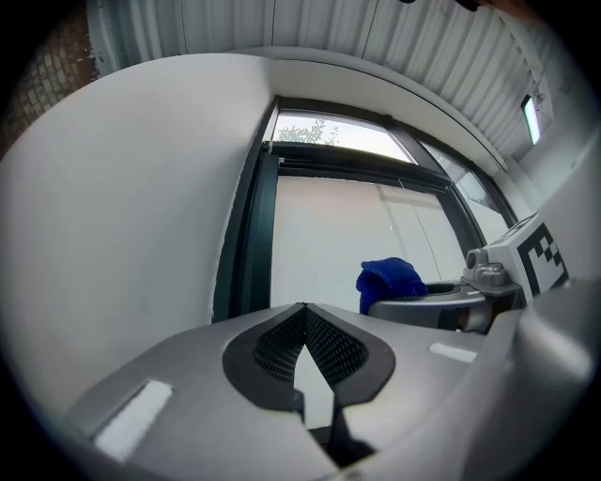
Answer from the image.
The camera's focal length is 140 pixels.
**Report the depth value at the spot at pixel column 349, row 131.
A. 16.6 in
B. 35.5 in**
B.

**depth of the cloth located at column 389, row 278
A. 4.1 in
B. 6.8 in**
A.

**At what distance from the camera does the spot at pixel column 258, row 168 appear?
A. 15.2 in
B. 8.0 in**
A.

